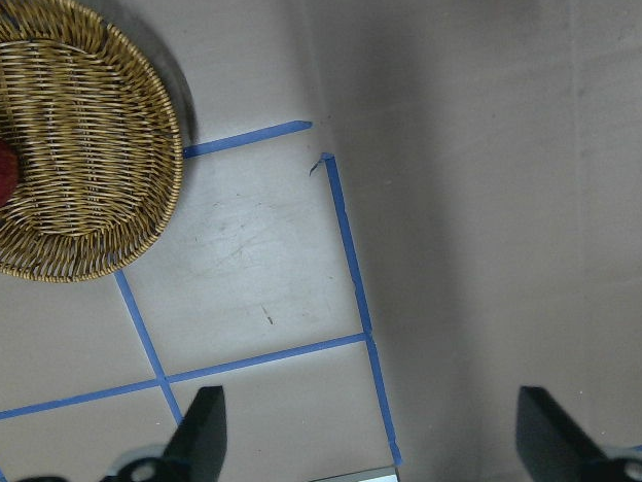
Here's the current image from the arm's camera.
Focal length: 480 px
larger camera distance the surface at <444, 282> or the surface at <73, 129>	the surface at <444, 282>
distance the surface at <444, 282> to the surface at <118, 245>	33cm
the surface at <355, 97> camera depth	44cm
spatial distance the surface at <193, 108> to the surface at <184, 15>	8cm
